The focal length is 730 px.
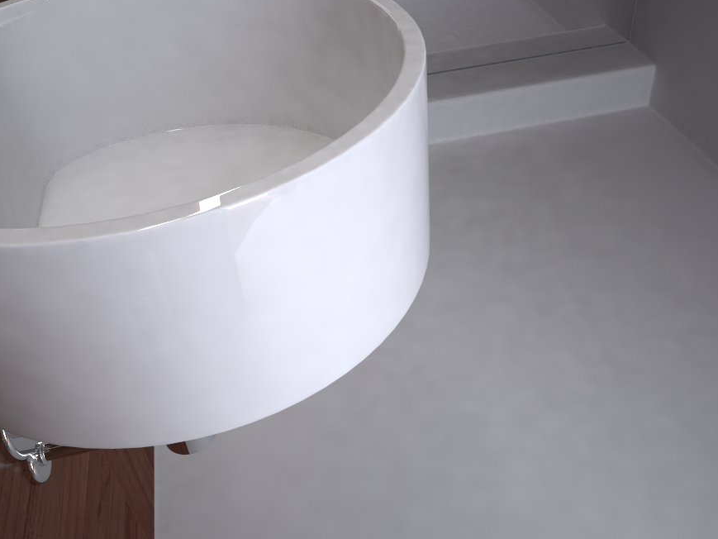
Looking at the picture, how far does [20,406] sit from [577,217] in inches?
60.1

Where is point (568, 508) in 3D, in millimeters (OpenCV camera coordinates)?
(342, 390, 1179)

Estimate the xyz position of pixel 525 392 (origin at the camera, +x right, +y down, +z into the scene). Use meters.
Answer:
(0.31, 0.23, 1.37)

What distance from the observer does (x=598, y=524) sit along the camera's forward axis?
3.78ft

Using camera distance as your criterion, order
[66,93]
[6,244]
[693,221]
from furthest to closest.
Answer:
[693,221] → [66,93] → [6,244]

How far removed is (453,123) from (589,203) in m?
0.47

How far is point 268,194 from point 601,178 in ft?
5.45

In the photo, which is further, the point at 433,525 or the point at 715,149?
the point at 715,149

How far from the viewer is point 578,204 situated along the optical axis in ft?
5.94

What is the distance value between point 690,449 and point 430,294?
1.98 feet

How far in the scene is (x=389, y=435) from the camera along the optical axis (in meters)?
1.32

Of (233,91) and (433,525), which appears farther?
(433,525)

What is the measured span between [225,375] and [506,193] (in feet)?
5.00

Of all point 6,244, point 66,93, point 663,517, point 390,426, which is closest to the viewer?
point 6,244

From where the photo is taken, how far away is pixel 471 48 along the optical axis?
2110 mm

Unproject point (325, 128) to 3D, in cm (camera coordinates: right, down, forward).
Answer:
(-3, -14, 73)

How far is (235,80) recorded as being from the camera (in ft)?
2.41

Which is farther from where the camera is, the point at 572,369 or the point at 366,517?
the point at 572,369

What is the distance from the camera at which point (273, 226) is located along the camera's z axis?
399mm

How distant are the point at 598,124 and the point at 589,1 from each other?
351mm

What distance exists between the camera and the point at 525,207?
1818mm

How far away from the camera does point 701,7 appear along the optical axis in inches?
72.3

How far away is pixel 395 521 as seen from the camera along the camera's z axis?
1189 millimetres
